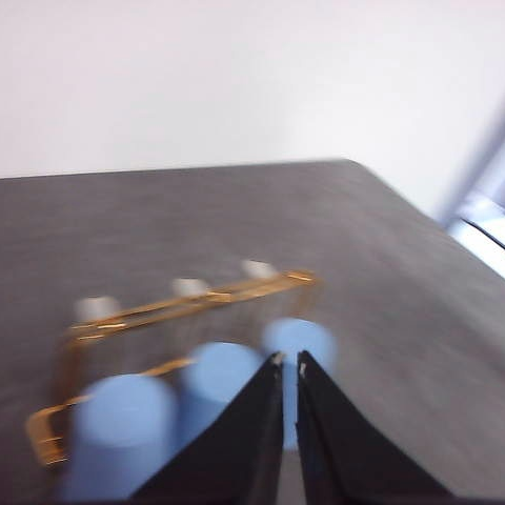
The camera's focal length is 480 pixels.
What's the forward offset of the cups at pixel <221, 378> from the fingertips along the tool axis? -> ~21.1 centimeters
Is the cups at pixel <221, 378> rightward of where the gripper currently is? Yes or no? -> No
